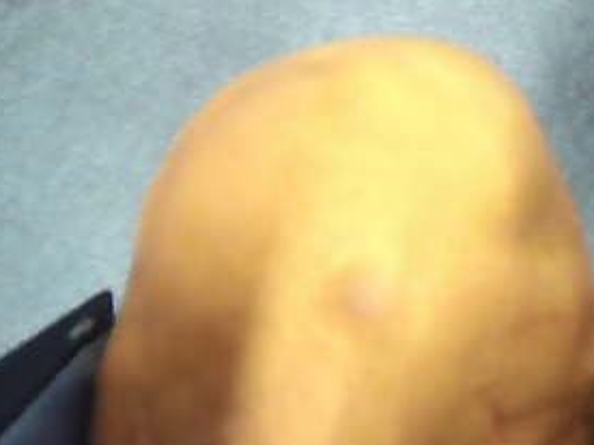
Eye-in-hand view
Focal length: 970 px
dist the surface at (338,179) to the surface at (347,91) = 1.2 centimeters
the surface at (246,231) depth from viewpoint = 9.7 centimeters
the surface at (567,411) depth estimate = 10.1 centimeters
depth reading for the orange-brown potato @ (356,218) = 9.3 centimeters
